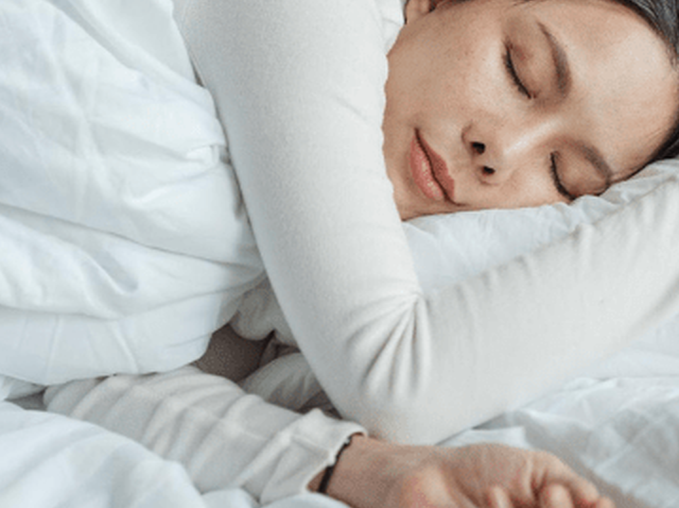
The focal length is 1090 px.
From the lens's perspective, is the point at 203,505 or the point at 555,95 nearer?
the point at 203,505

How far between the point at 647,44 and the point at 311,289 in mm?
465

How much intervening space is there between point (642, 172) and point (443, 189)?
0.22m

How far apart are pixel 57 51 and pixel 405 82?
0.35 metres

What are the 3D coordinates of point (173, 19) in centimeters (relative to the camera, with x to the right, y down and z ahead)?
(-13, -19, 89)

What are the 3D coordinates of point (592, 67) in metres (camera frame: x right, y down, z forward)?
(0.24, -0.17, 1.01)

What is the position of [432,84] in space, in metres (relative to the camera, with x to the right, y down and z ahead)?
(0.09, -0.16, 1.02)

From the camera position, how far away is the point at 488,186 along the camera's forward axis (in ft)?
3.37

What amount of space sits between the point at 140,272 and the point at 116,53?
0.17 metres

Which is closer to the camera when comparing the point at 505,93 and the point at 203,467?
the point at 203,467

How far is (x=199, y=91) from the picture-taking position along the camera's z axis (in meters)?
0.90

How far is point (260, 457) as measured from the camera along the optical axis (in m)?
0.81

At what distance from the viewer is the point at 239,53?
0.88 metres

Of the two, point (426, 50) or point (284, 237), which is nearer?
point (284, 237)

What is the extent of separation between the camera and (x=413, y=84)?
1.03 metres

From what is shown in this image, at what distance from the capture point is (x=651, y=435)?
75 centimetres

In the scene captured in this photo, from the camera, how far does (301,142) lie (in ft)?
2.74

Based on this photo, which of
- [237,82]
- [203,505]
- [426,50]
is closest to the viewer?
[203,505]

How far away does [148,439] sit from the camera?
88 cm

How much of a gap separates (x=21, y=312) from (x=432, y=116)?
403 mm

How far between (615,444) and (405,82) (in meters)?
0.43

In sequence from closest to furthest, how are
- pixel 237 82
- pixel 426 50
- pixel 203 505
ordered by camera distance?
pixel 203 505, pixel 237 82, pixel 426 50

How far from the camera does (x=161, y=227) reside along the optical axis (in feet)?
2.79
